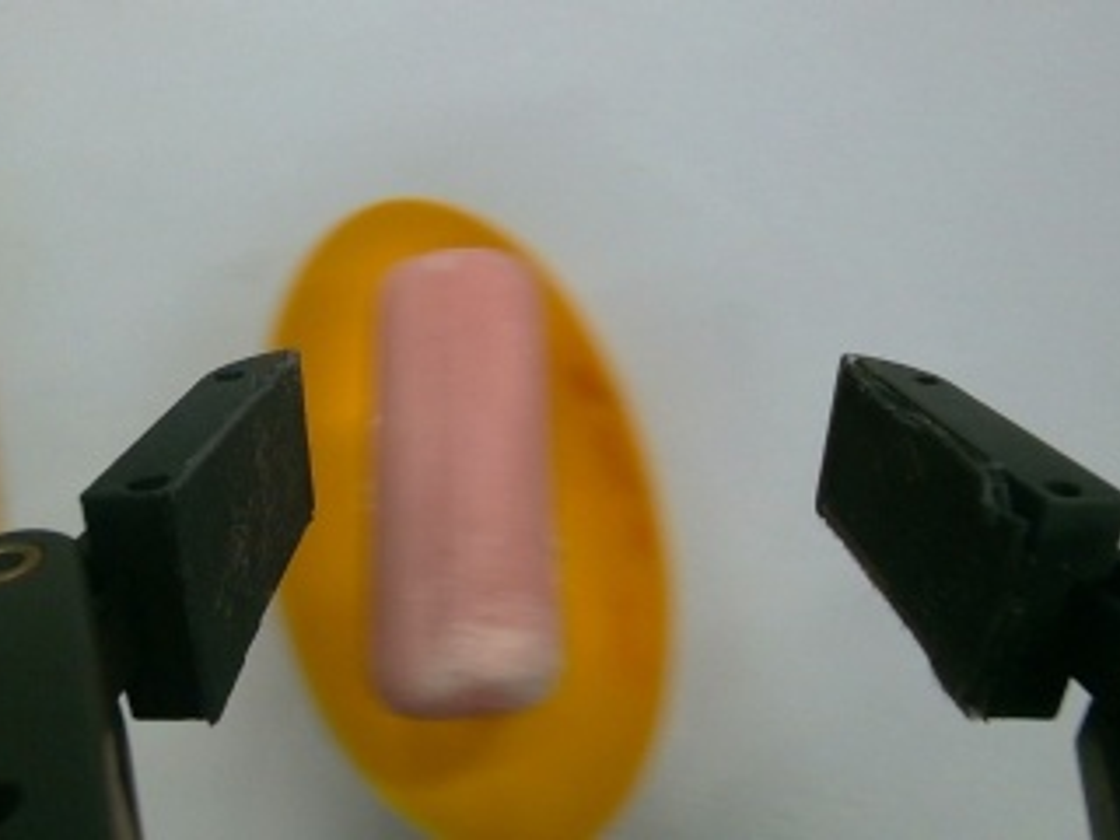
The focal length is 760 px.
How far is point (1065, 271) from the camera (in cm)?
22.9
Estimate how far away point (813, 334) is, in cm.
21.7
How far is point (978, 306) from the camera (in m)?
0.223
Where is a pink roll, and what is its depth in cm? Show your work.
Position in the image: (463, 516)
Opposite edges: (467, 250), (467, 715)
Size in pixels = 715 − 250 = 465 px
Physical size ≈ 8.7 cm
Depth = focal length × physical size ÷ size in pixels = 760 × 8.7 ÷ 465 = 14.2 cm
